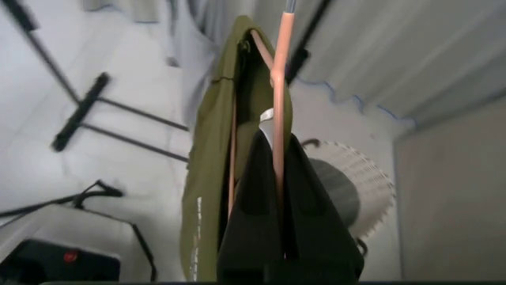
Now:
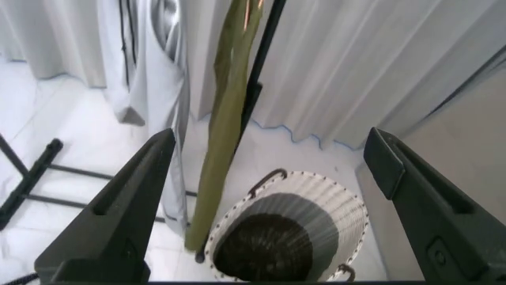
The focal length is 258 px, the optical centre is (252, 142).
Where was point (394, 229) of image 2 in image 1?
[419, 208]
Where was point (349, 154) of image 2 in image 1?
[391, 123]
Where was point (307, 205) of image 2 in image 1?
[336, 173]
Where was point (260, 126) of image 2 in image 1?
[302, 80]
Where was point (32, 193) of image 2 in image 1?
[84, 122]
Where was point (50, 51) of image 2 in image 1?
out of view
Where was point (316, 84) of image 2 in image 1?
[372, 44]
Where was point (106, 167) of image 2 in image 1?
[148, 105]
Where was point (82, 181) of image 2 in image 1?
[127, 117]
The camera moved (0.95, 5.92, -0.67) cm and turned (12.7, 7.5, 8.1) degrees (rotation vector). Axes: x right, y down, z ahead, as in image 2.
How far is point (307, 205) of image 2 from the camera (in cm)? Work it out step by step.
Same point in image 1: (336, 173)
Lens distortion: small
Corrected for the turn = (336, 173) rotated by (-12.7, -7.5, -8.1) degrees = (311, 221)
Parallax in y = 221 - 205 = 16 px
Pixels from centre = 221 - 142 = 79 px
Depth = (focal length * move down - pixels from centre * move ahead) / parallax = (258 * 5.92 - 79 * (-0.67)) / 16 = (1527.36 - (-52.93)) / 16 = 1580.29 / 16 = 98.8 cm
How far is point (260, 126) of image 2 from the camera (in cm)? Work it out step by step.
Same point in image 1: (302, 80)
Lens distortion: small
Corrected for the turn = (302, 80) rotated by (-12.7, -7.5, -8.1) degrees = (262, 135)
Parallax in y = 135 - 126 = 9 px, too small to triangulate
Depth: about 163.4 cm
